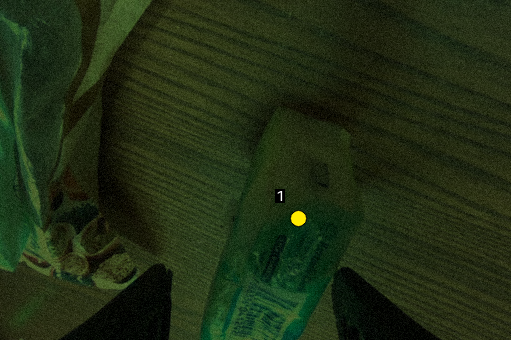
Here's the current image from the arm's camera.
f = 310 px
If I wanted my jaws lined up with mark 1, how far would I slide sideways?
Right by 9 millimeters
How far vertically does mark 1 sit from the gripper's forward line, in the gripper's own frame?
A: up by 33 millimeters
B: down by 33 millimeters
A
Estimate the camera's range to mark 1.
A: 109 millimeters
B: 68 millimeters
B
